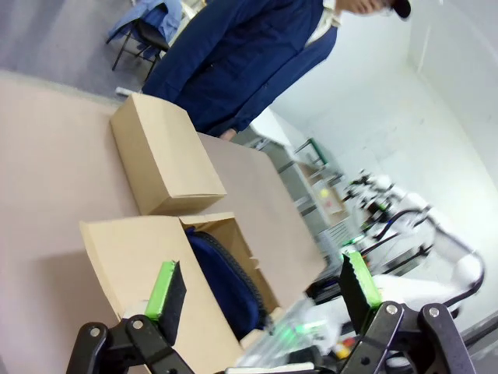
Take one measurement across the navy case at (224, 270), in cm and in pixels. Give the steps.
Real size ≈ 19.1 cm
Edges: (205, 232), (254, 329)
Apparent size = √((254 − 205)² + (329 − 232)²) = 109 px
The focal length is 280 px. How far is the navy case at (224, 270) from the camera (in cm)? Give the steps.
Depth = focal length × real size / apparent size = 280 × 19.1 / 109 = 49.1 cm
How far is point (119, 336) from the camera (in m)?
0.087
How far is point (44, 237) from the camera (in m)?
0.323
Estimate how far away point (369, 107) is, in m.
3.309
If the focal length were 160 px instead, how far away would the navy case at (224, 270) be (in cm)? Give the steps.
Depth = focal length × real size / apparent size = 160 × 19.1 / 109 = 28.0 cm
